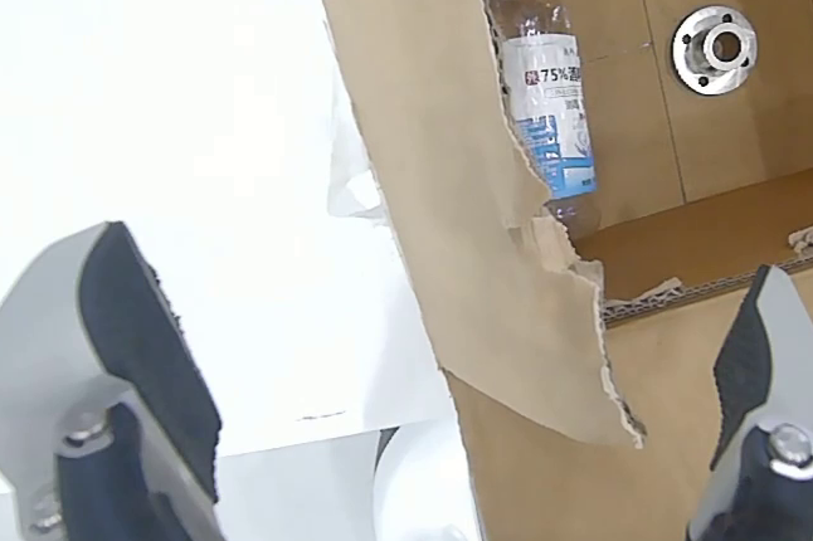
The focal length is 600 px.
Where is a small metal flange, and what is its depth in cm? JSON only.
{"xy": [712, 45], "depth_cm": 38.6}
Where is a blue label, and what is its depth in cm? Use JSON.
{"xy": [545, 100], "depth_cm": 33.5}
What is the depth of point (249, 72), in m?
0.390
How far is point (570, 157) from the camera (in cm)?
34.1
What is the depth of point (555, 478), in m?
0.245
